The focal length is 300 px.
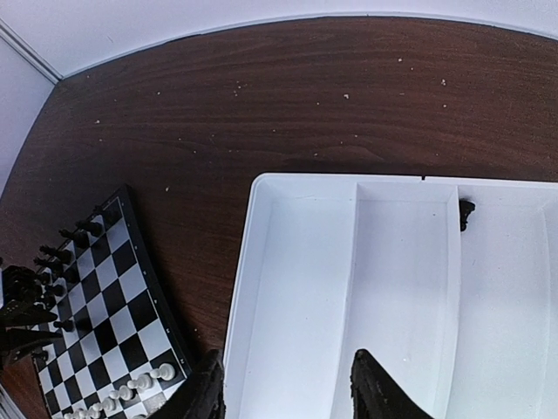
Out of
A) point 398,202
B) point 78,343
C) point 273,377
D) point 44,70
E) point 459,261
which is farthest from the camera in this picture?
point 44,70

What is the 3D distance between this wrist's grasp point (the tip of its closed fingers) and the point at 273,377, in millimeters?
150

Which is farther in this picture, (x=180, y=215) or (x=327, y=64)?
(x=327, y=64)

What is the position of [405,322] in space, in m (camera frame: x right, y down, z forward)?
(0.095, 0.089, 0.204)

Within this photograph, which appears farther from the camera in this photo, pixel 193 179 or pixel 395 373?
pixel 193 179

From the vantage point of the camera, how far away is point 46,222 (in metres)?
0.382

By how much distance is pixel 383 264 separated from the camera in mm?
225

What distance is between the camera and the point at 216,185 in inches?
11.91

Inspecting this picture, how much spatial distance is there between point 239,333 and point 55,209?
39.0cm

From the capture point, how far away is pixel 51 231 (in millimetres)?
370

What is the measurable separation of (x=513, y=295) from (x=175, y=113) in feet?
1.406

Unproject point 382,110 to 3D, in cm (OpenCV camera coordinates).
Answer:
(10.1, -9.9, 28.1)

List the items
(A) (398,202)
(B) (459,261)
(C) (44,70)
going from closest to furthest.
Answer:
1. (B) (459,261)
2. (A) (398,202)
3. (C) (44,70)

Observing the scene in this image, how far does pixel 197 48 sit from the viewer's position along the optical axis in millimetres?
418

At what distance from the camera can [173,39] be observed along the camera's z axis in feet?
1.506

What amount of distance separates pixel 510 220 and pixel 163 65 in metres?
0.519

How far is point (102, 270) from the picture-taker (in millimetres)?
288

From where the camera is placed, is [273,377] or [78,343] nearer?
[273,377]

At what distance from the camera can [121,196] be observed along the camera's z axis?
31.9cm

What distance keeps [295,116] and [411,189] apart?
15.1 cm

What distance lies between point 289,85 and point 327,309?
0.809ft

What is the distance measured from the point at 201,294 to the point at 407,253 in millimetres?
186

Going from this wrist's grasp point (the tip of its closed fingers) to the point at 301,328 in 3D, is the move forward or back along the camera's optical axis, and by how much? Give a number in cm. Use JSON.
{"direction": "forward", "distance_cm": 13.3}

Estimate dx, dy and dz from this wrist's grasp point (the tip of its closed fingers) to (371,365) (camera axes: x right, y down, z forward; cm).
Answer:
(2.5, -0.7, -1.5)

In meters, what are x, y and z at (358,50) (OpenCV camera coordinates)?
(0.093, -0.193, 0.322)

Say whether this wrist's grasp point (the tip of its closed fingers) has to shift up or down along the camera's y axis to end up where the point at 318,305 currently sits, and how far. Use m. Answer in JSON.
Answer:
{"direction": "down", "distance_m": 0.025}

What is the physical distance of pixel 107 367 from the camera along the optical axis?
24.2 centimetres
